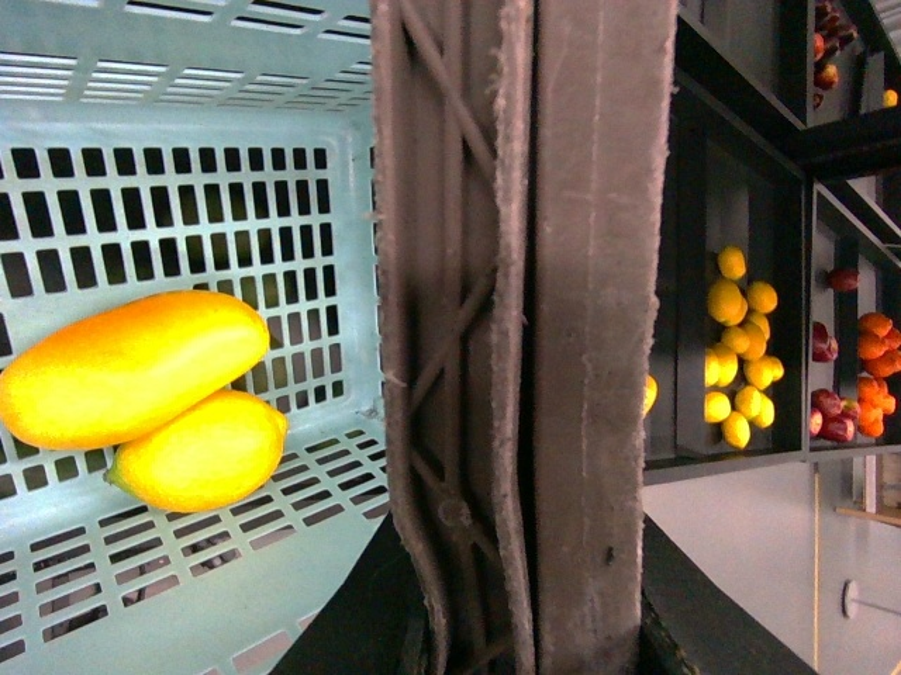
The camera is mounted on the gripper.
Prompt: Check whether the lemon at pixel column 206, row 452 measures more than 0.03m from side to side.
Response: yes

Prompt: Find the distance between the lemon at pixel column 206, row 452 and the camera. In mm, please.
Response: 268mm

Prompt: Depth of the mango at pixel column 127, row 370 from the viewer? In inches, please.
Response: 9.5in

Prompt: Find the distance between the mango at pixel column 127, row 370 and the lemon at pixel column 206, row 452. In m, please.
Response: 0.054m

